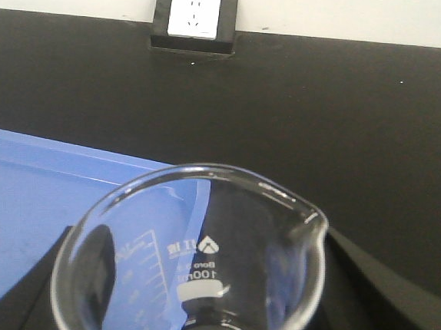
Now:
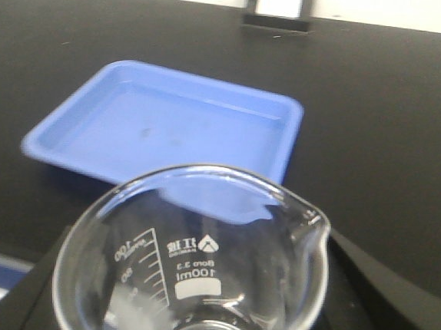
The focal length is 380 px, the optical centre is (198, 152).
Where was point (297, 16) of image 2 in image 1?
[218, 36]
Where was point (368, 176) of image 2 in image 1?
hidden
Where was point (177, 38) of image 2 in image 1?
[64, 75]
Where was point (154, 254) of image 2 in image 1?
moved
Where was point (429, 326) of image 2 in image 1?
on the gripper
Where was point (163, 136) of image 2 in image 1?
[20, 252]
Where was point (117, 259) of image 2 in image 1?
moved
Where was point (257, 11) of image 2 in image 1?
[169, 31]
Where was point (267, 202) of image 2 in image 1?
moved
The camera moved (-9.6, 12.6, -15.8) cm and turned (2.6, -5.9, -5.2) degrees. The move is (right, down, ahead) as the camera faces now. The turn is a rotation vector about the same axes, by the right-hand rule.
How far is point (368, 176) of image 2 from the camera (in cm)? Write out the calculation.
Same point in image 1: hidden, so can't triangulate
Estimated depth: about 51.4 cm
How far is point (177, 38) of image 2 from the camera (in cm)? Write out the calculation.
Same point in image 1: (64, 75)
Lens distortion: small
With the camera's turn undone = (64, 75) rotated by (-2.6, 5.9, 5.2) degrees = (114, 85)
Shift in x = 114 - 177 = -63 px
Pixels from centre = 114 - 198 = -84 px
Depth = (focal length * move right - pixels from centre * move ahead) / shift = (380 * (-9.6) - (-84) * (-15.8)) / (-63) = (-3648 - 1327.2) / (-63) = -4975.2 / (-63) = 79.0 cm
